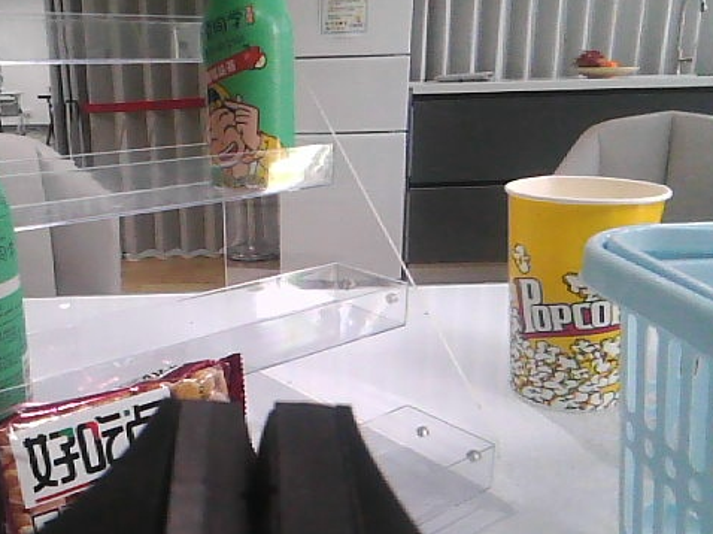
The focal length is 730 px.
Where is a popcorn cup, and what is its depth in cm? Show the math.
Position in the image: (578, 313)
Opposite edges: (581, 409), (588, 177)
Apparent size = sqrt((588 - 581)**2 + (409 - 177)**2) = 232 px
Physical size ~ 19.5 cm
Depth = focal length * physical size / apparent size = 730 * 19.5 / 232 = 61.4 cm
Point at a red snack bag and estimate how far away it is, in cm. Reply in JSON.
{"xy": [100, 446], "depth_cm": 34.2}
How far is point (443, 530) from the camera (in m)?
0.453
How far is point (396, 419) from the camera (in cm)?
59.2
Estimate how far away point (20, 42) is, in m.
0.474
